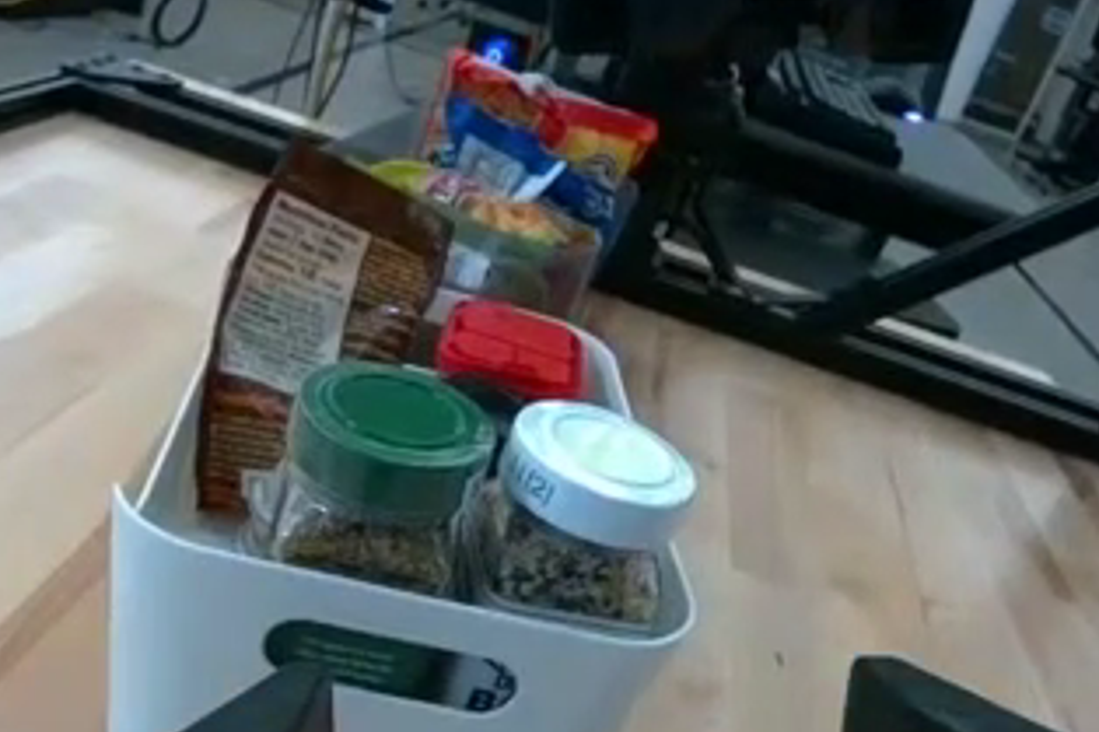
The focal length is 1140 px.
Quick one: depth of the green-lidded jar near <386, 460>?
about 227 mm
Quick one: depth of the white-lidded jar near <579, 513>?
about 245 mm
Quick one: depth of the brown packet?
about 376 mm
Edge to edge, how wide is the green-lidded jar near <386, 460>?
about 38 mm
